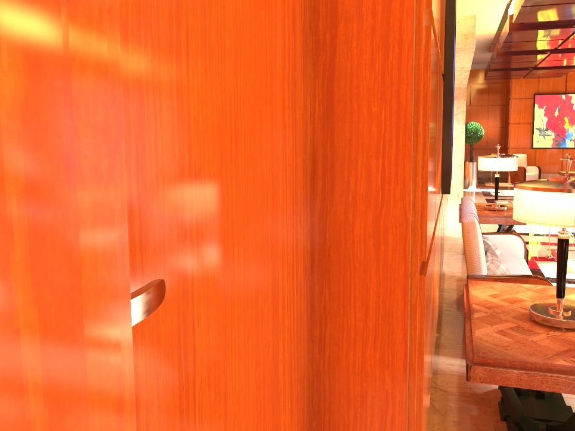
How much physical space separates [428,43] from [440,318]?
3.22 meters

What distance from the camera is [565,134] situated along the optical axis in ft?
54.4

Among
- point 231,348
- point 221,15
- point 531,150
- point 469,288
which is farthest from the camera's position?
point 531,150

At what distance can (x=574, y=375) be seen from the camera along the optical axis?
2.05 metres

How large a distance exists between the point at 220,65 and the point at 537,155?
59.0ft

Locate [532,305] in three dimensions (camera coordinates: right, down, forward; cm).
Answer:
(122, 45, 263)

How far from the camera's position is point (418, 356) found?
1.78m

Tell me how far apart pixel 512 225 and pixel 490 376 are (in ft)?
14.7

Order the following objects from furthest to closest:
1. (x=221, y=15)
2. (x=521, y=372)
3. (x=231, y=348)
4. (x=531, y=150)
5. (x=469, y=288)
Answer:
(x=531, y=150), (x=469, y=288), (x=521, y=372), (x=231, y=348), (x=221, y=15)

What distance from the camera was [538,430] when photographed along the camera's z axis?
2547 millimetres

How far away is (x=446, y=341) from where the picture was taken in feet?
12.8

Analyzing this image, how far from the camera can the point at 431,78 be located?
1719mm

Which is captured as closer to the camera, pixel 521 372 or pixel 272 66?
pixel 272 66

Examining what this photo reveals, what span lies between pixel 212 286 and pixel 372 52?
948 millimetres

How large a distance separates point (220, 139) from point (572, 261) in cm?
642

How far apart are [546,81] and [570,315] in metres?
16.4

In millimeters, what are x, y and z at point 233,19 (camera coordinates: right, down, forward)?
(-113, -411, 1098)

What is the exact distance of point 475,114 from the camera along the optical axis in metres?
19.4

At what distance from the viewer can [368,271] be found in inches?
67.5

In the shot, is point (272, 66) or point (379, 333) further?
point (379, 333)

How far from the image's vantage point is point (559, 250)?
2489 mm

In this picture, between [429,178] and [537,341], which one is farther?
[537,341]

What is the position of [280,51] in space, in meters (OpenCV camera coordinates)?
(-0.02, -0.44, 1.40)
